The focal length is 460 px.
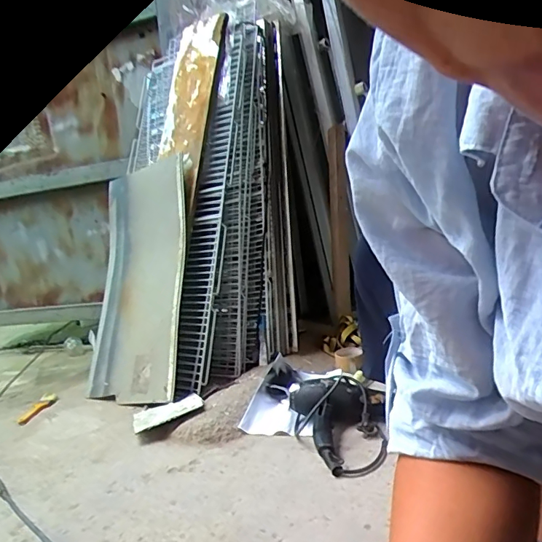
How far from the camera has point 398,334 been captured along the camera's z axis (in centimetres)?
33.5

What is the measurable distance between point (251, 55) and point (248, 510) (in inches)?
47.26

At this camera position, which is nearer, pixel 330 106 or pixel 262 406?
pixel 262 406

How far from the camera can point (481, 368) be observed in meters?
0.26

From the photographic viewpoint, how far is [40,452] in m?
0.98

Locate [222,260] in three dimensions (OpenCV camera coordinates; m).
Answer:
(-0.133, -0.029, 1.257)

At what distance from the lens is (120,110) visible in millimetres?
1888

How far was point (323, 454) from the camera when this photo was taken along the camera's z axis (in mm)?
808

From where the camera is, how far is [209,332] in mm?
1182

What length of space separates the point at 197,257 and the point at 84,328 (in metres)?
1.37

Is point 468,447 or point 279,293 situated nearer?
point 468,447

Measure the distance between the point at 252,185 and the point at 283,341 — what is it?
0.46m

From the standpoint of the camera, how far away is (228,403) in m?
1.03

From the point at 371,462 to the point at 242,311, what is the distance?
1.924 feet

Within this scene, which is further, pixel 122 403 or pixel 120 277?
pixel 120 277

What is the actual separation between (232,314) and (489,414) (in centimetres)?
104.5

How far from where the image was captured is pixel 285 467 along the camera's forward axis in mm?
815

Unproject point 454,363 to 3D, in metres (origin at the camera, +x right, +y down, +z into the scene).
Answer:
(0.105, 0.052, 0.260)

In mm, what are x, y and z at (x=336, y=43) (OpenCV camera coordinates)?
(199, -688, 1382)

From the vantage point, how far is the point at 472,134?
167 millimetres

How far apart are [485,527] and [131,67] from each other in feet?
6.59

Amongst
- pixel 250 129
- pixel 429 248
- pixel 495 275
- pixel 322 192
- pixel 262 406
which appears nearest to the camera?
pixel 495 275

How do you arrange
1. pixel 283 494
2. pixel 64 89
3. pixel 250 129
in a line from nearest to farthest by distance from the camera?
pixel 283 494, pixel 250 129, pixel 64 89
